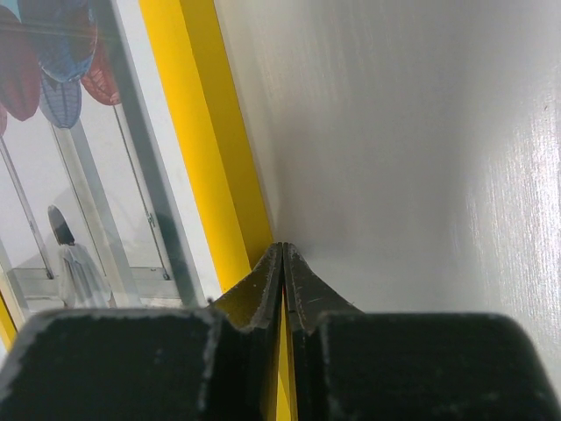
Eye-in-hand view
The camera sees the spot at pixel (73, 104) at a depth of 0.193 m.
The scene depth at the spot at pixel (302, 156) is 0.132 m.
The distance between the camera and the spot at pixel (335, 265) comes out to 0.139 m.
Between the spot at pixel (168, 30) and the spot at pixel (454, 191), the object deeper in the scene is the spot at pixel (168, 30).
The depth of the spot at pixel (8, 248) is 0.298 m.
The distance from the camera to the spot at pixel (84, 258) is 0.238 m.
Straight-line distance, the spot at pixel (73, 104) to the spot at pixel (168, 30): 0.099 m.
